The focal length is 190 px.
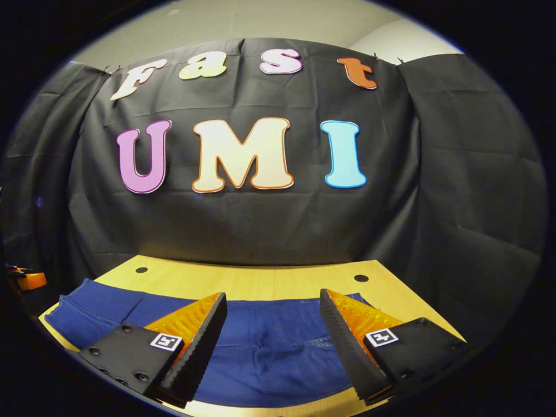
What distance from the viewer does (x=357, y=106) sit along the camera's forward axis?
1.941 feet

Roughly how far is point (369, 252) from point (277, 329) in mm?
556

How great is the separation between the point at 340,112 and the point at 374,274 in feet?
2.314

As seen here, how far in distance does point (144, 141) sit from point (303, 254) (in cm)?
79.6

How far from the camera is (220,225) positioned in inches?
25.17

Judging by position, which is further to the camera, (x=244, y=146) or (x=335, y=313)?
(x=244, y=146)

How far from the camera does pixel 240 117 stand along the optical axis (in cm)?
56.7

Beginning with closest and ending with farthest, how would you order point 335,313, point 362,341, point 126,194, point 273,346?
point 362,341 → point 335,313 → point 273,346 → point 126,194

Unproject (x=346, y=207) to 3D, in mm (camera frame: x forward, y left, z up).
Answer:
(657, -253, 7)

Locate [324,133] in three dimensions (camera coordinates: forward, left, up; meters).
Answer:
(0.600, -0.168, 0.304)

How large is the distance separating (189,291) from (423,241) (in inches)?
37.16

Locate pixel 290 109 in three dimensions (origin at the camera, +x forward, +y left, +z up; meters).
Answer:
(0.578, -0.047, 0.405)

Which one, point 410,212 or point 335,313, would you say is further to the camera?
point 410,212

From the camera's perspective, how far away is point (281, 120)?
580 millimetres

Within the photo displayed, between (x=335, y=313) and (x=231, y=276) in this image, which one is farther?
(x=231, y=276)

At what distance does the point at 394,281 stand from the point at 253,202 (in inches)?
23.93

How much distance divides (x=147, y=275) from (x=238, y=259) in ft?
1.213

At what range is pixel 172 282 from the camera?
504 millimetres

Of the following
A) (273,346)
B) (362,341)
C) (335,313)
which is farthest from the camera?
(273,346)

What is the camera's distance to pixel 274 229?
0.657 m

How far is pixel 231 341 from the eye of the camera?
29.6 centimetres

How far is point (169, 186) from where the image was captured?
58.6cm

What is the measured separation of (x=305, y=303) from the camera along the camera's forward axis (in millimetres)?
455
